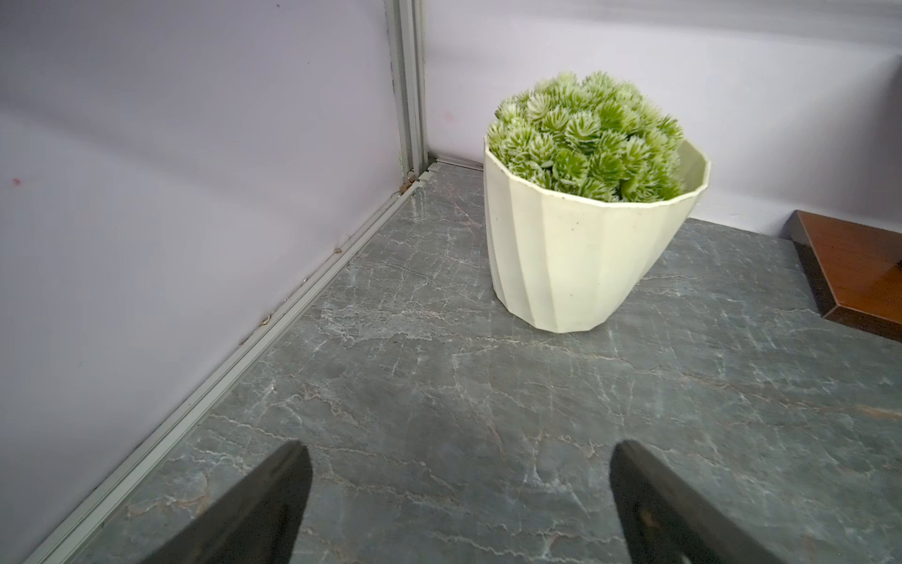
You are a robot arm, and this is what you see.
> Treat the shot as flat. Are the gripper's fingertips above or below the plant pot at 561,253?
The gripper's fingertips appear below the plant pot at 561,253 in the shot.
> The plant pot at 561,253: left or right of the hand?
Going by the photo, right.
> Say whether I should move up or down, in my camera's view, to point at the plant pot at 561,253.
Up, in the image.
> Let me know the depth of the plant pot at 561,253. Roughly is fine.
18 centimetres or so.
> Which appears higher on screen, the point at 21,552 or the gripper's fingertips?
The gripper's fingertips are higher in the photo.
